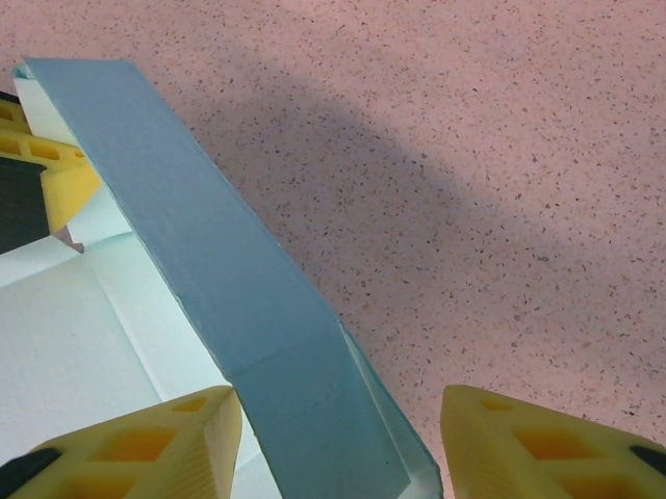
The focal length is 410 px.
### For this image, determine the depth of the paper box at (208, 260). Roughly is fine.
around 11 centimeters

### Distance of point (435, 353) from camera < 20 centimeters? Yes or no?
no

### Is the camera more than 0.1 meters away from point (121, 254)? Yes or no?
yes

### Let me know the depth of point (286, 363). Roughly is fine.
around 10 centimeters

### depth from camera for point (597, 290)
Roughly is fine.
around 26 centimeters

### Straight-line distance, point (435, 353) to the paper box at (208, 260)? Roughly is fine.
around 19 centimeters

